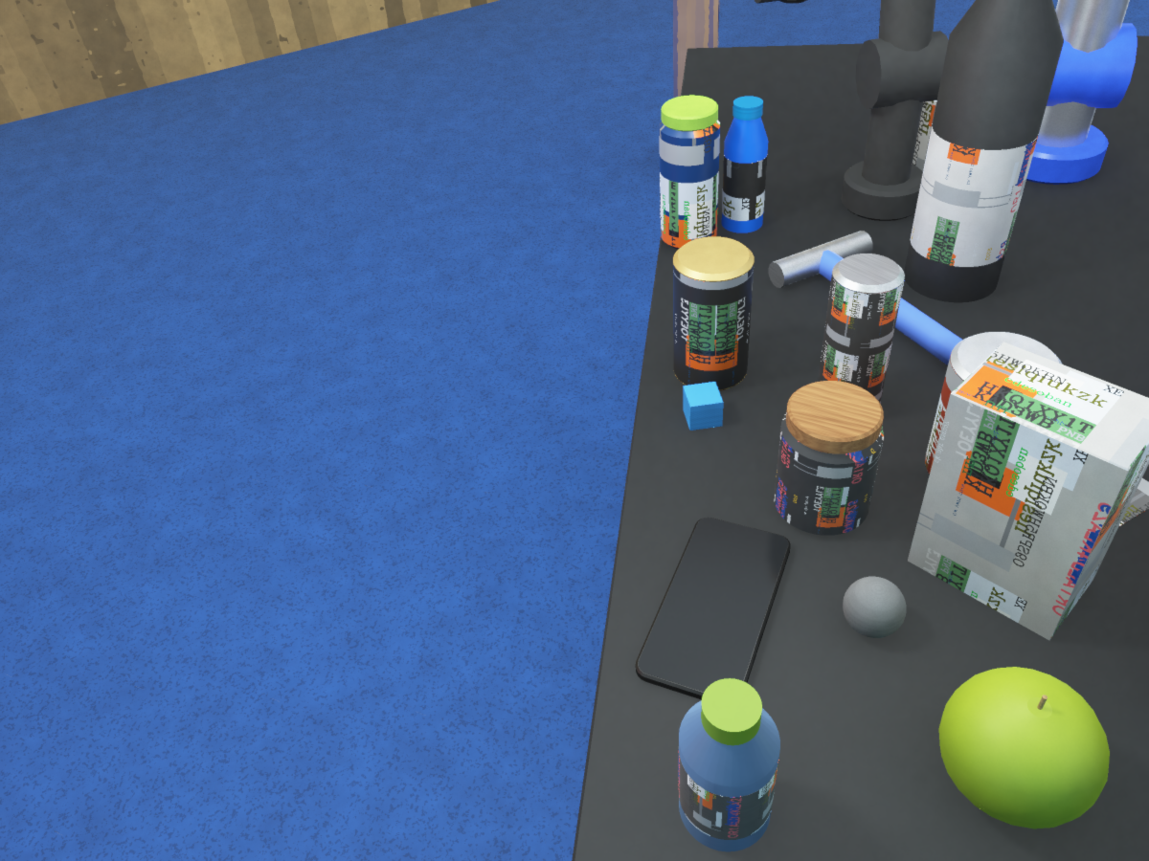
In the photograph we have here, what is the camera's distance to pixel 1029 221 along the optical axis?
974 millimetres

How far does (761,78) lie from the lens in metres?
1.319

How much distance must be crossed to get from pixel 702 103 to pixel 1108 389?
511 mm

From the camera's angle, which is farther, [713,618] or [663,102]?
[663,102]

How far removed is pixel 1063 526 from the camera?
536 millimetres

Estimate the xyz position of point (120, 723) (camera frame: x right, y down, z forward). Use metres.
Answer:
(-0.673, 0.434, 1.344)

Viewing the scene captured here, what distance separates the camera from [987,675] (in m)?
0.503

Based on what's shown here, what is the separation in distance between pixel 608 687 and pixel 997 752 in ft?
0.757

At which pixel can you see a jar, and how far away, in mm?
[828,457], 617 mm

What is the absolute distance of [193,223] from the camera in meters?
2.514

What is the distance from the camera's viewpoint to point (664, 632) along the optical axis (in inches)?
23.97

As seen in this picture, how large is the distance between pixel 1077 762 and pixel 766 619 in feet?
0.662

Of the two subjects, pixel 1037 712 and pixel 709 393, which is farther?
pixel 709 393

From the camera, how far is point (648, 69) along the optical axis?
3100mm

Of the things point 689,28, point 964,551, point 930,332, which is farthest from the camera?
point 689,28

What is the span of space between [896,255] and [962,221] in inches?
4.92

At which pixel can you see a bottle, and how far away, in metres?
[728, 766], 0.455 metres

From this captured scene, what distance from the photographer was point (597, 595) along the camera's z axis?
1.453m

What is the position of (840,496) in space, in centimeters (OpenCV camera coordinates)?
(18.6, 4.6, 63.6)
